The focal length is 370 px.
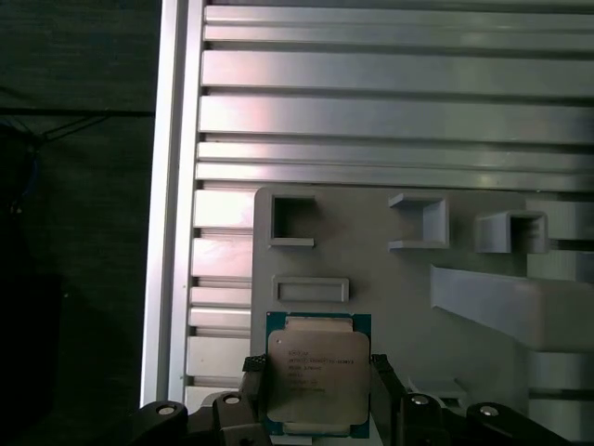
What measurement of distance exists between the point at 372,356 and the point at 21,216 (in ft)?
4.482

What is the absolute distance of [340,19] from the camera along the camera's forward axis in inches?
12.29

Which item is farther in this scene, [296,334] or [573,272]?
[573,272]

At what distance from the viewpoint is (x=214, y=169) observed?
306 millimetres

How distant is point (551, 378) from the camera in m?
0.290

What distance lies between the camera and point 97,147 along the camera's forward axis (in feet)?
3.889

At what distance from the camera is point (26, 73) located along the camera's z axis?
47.67 inches

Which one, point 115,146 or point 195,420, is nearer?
point 195,420

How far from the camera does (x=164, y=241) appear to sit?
303mm

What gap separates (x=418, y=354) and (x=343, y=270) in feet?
0.286

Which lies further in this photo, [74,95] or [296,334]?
[74,95]

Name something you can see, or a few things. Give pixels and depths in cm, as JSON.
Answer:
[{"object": "cpu", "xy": [319, 372], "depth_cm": 15.2}, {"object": "slatted tabletop", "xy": [390, 111], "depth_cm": 30.6}, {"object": "gray tray", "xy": [408, 307], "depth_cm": 28.9}]

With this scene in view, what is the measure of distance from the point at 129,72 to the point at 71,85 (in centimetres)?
20.0

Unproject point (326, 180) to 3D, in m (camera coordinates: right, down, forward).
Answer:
(0.026, -0.038, 0.303)

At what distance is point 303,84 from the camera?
0.308 m

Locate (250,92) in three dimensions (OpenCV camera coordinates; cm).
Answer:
(-3.8, -11.4, 31.2)

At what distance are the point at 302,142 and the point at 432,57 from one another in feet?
0.432

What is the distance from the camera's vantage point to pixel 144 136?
3.883ft
